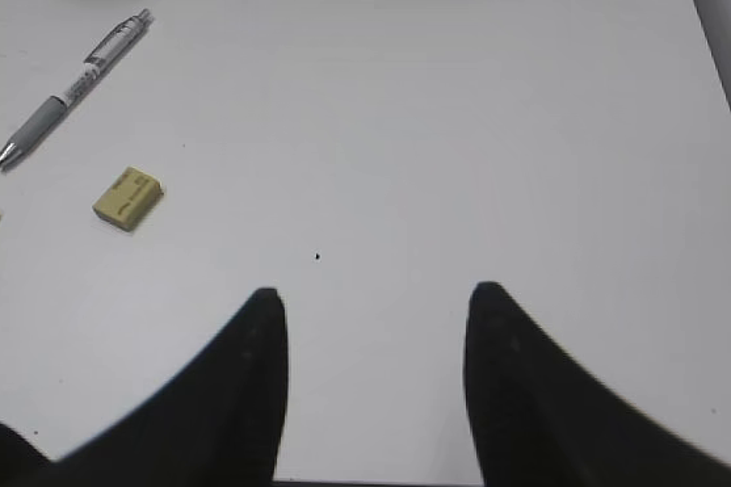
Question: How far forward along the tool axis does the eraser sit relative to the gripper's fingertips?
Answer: ~22.7 centimeters

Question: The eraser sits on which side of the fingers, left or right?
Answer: Left

